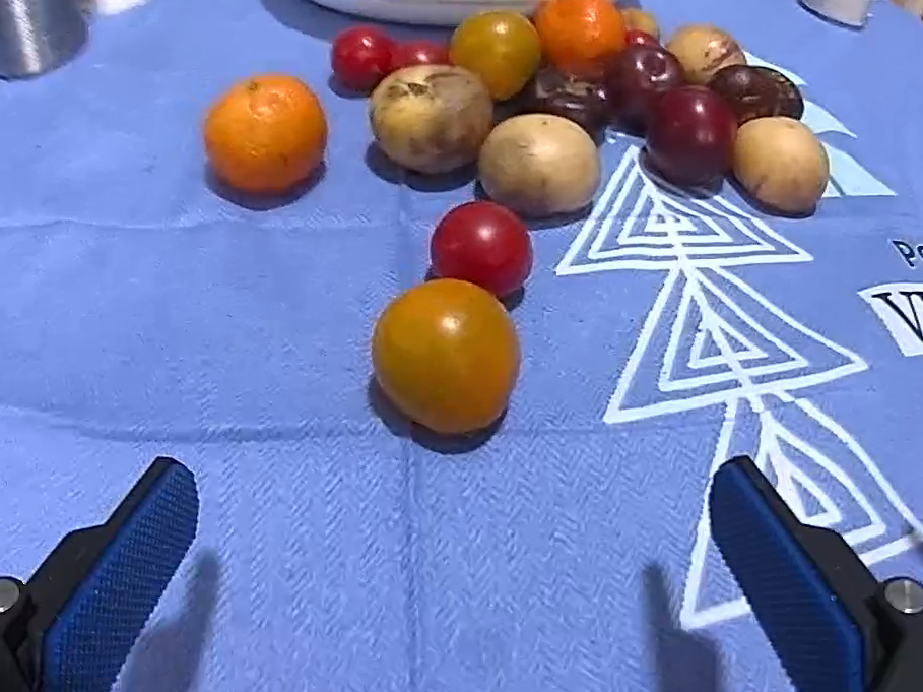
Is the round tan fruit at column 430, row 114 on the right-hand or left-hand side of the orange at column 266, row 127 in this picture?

right

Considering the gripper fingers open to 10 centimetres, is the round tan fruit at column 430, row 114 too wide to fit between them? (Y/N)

N

